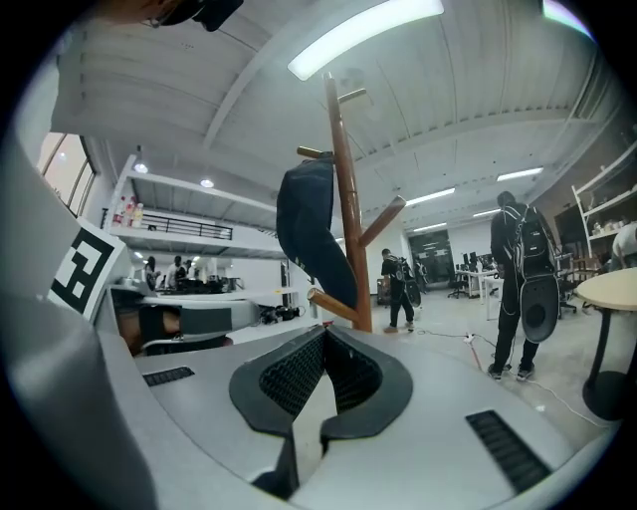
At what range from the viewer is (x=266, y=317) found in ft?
5.05

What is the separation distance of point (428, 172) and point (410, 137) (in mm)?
1057

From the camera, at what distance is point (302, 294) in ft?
6.87

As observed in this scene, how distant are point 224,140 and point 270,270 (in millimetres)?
3274

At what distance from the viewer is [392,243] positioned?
4414 millimetres

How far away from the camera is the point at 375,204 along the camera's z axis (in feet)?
12.00

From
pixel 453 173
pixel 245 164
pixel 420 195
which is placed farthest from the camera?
pixel 420 195

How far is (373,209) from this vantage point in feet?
12.96

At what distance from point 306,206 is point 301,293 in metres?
2.00

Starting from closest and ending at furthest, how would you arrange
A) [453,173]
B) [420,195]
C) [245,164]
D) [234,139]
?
[234,139], [245,164], [453,173], [420,195]

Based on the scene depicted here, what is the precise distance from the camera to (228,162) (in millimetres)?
1603

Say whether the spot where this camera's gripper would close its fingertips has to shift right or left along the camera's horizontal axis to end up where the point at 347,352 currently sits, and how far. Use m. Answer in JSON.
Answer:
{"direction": "right", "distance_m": 0.021}

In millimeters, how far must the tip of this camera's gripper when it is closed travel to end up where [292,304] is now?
2108

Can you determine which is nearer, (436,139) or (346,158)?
(346,158)

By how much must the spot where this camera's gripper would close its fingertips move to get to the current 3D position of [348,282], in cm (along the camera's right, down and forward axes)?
(3.9, -1.7, 9.0)

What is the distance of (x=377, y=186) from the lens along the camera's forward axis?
2.85 m

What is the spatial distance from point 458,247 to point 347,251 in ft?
18.68

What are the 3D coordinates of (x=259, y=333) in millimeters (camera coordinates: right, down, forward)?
(-609, 724, 1233)

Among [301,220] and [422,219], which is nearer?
[301,220]

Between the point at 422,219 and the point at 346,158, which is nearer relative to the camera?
the point at 346,158

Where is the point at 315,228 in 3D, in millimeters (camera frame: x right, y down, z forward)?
(-13, -36, 200)

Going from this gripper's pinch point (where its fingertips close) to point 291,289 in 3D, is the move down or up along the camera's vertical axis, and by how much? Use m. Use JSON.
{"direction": "down", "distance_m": 0.305}

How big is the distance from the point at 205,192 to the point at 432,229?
18.530 ft

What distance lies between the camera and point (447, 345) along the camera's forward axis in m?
1.45

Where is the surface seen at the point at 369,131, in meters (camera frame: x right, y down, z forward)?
(0.578, -1.594, 1.580)

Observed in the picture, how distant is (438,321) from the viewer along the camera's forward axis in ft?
7.46

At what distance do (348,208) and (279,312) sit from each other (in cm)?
165.8
